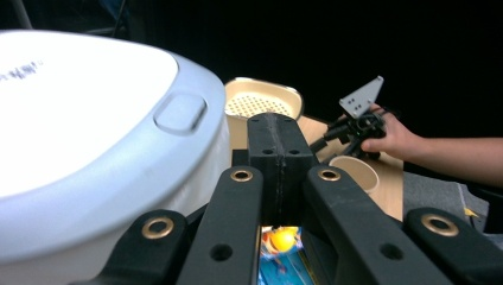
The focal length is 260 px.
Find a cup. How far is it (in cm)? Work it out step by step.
Position in the image: (351, 164)
Edges: (338, 156), (378, 186)
Size in the image = √((378 - 338)² + (186 - 156)²) = 50 px
Real size ≈ 7.1 cm
Depth = focal length · real size / size in the image = 260 · 7.1 / 50 = 36.9 cm
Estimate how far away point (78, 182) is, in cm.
9.8
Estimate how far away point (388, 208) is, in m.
0.44
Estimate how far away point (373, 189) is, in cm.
36.2
